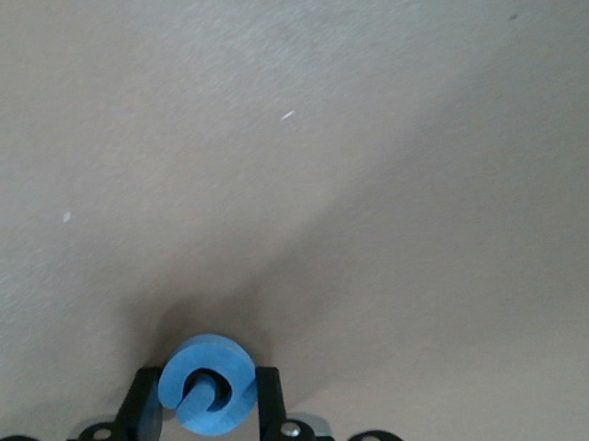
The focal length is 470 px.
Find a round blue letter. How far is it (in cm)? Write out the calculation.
Pixel: (207, 383)
Edges: (175, 350), (243, 418)
Apparent size = √((243 - 175)² + (418 - 350)²) = 96 px
Real size ≈ 3.1 cm
Depth = focal length × real size / apparent size = 470 × 3.1 / 96 = 15.2 cm
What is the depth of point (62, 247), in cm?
15.2
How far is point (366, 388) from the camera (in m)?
0.16
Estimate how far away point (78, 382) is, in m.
0.16
